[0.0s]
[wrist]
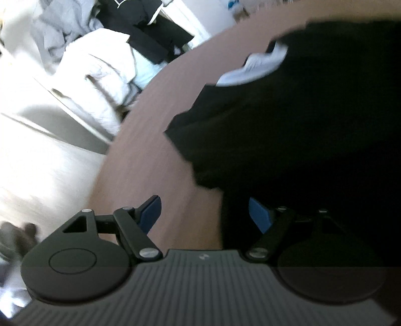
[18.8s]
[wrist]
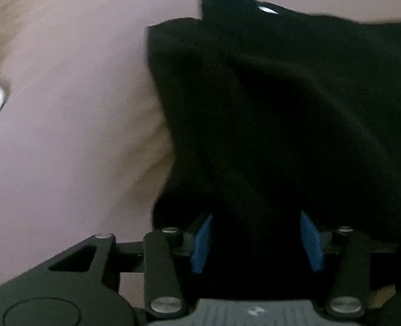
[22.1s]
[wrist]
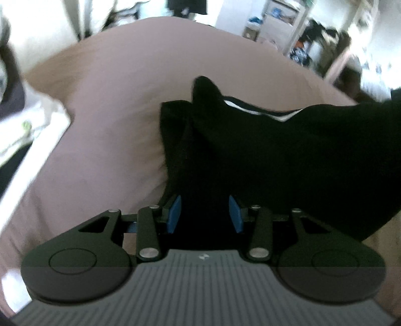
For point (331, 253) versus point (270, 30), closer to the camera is point (331, 253).
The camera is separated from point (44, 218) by 143 millimetres.
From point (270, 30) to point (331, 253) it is 3125 millimetres.
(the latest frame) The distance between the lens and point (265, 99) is 370 millimetres.
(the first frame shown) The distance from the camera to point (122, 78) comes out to 938 millimetres.
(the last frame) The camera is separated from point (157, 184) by 199 millimetres.
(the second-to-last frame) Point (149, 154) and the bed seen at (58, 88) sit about 106 millimetres from each other.
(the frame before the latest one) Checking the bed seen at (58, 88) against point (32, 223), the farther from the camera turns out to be the bed seen at (58, 88).
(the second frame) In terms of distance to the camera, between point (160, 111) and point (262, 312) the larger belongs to point (160, 111).
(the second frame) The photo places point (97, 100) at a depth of 212 millimetres.
